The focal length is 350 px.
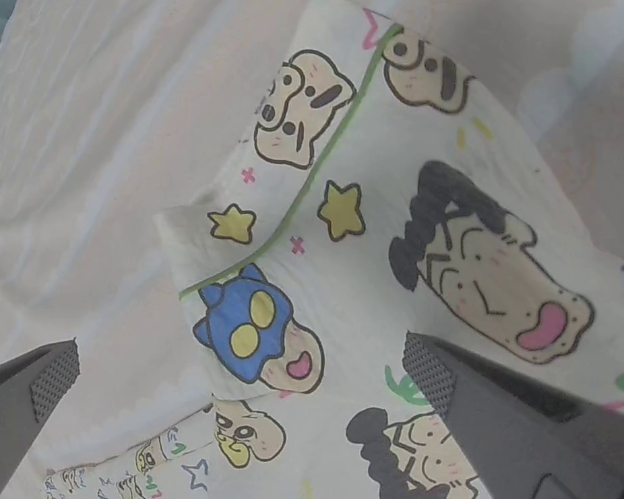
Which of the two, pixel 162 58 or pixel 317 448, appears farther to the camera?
pixel 162 58

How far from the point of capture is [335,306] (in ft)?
0.450

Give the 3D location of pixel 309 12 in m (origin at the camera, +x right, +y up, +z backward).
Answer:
(0.003, 0.110, -0.141)

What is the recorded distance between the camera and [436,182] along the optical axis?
0.373 ft

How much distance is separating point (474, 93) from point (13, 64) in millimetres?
739

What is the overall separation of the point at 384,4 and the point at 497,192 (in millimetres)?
89

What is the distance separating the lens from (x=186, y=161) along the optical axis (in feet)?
0.599

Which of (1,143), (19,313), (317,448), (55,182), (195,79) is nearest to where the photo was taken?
(317,448)

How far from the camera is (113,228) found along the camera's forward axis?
22.1 centimetres

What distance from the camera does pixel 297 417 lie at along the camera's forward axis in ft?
0.448

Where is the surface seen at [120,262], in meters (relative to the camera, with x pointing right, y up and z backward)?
(-0.129, -0.013, -0.216)

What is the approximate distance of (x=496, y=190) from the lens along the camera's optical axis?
10.5cm

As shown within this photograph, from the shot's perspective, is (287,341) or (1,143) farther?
(1,143)

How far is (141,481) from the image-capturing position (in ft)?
0.675

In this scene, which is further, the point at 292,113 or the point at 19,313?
the point at 19,313

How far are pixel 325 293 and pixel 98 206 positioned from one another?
19.5cm

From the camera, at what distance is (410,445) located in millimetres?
120

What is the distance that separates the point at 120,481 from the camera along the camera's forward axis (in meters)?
0.220

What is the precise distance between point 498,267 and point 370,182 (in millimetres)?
53

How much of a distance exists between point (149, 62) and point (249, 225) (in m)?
0.150

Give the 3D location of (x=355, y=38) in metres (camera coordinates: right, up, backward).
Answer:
(0.022, 0.086, -0.130)

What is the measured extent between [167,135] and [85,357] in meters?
0.193

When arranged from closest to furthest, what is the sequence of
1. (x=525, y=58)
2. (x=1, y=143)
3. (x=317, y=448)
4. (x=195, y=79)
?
(x=525, y=58), (x=317, y=448), (x=195, y=79), (x=1, y=143)
